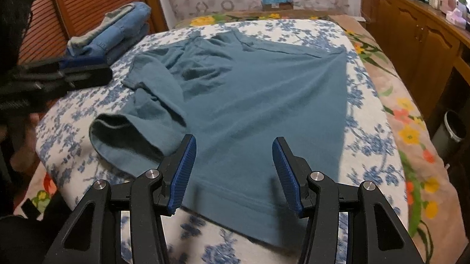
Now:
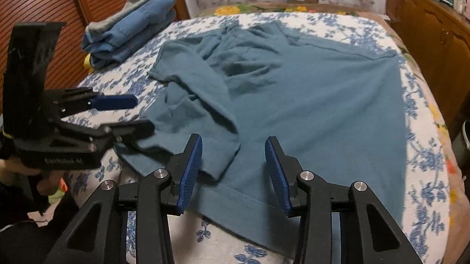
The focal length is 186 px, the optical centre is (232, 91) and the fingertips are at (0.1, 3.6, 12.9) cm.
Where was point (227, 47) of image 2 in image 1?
[188, 56]
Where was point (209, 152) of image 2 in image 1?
[165, 142]
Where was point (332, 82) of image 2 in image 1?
[274, 80]
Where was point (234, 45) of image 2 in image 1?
[194, 54]
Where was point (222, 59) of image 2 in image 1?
[182, 67]
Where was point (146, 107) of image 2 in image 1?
[119, 110]
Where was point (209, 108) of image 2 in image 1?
[167, 107]
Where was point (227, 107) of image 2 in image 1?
[180, 106]
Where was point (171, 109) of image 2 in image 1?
[137, 108]
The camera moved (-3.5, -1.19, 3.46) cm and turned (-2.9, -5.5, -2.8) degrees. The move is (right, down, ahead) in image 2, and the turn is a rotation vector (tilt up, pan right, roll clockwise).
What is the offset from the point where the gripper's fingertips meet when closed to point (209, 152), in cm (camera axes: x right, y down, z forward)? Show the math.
Same point in image 1: (165, 142)
Lens distortion: too large to triangulate
Depth by eye ≈ 14.1 cm
Right of the camera ≈ -1.9 cm
Down from the camera ≈ 4.9 cm
Offset = (right, down, depth) - fingertips = (-1.9, 4.9, 14.1) - (0.1, 3.6, 12.9) = (-2.0, 1.3, 1.2) cm
Would the fingertips close on that exact spot? maybe
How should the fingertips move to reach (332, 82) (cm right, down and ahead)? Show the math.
Same point in image 1: (274, 80)
Lens distortion: too large to triangulate
Depth by eye ≈ 18.5 cm
Right of the camera ≈ 11.0 cm
Down from the camera ≈ -1.0 cm
Offset = (right, down, depth) - fingertips = (11.0, -1.0, 18.5) - (0.1, 3.6, 12.9) = (10.9, -4.6, 5.6) cm
Would the fingertips close on that exact spot? no
